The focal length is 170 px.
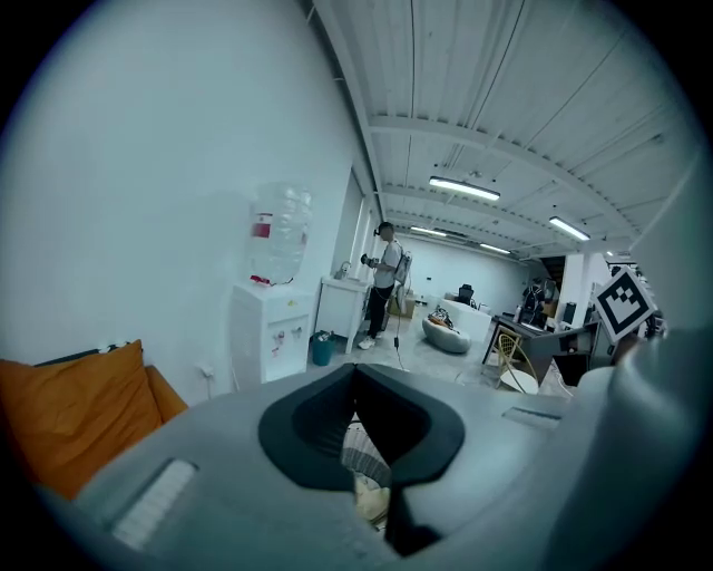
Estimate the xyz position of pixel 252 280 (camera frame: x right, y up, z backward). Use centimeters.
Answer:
(-45.4, 0.0, -68.4)

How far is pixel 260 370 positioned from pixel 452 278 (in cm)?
504.8

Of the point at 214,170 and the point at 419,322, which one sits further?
the point at 419,322

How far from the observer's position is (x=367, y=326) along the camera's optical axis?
2803mm

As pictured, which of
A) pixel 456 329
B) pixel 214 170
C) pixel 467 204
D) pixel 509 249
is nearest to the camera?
pixel 214 170

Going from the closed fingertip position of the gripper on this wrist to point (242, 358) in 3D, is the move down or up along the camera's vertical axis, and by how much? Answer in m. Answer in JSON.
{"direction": "down", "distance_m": 0.324}

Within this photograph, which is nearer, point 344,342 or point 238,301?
point 238,301

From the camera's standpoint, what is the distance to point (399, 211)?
435.5 centimetres

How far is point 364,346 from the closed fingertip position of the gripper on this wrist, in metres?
2.06

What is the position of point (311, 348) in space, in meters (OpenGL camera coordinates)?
(-0.477, -0.759, -1.771)

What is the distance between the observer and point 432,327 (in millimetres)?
2441

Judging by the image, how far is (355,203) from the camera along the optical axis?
299.7 cm

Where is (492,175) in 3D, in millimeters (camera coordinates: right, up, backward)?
(2155, 1631, -1912)

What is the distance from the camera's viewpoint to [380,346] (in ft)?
7.09

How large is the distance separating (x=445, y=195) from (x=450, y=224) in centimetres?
130.0

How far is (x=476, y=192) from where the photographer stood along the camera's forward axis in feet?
6.91

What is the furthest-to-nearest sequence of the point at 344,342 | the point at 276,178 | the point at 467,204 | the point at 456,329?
the point at 467,204, the point at 456,329, the point at 344,342, the point at 276,178

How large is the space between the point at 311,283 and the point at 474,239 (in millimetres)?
4649

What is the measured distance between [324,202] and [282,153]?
2.312 ft

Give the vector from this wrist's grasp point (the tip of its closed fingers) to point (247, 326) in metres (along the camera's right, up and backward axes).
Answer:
(-0.462, -0.142, -0.528)

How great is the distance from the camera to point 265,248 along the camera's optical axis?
0.64 metres

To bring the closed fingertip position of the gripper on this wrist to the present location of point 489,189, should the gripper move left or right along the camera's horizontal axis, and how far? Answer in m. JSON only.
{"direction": "right", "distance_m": 2.383}

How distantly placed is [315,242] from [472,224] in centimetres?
435.8

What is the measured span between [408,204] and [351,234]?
187.6 centimetres

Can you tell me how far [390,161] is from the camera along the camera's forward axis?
245.6cm

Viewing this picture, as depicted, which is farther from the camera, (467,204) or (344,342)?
(467,204)

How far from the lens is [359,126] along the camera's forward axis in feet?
5.99
